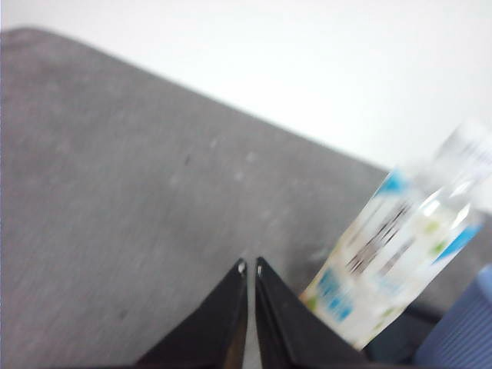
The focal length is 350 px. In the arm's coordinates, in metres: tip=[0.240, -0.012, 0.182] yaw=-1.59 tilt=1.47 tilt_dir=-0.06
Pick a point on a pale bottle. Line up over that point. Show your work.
Pale bottle: at (400, 246)
Going straight down, the gripper lands: below the image
Gap right in the image ~ 0.102 m
Gap up in the image ~ 0.081 m
Image right, in the arm's axes = (cos(yaw), sin(yaw)) = (cos(-1.59), sin(-1.59)) = (-0.019, -1.000)
Image up, in the arm's axes = (-sin(yaw), cos(yaw)) = (1.000, -0.019)
Move = gap right * image right + gap up * image up = 0.102 * (-0.019, -1.000) + 0.081 * (1.000, -0.019) = (0.079, -0.104) m
Target = tip + move = (0.240, -0.012) + (0.079, -0.104) = (0.319, -0.116) m
Distance to move = sqrt(0.079**2 + (-0.104)**2) = 0.131 m
Lined up before the move (within 0.02 m)? 0.131 >= 0.02, so no
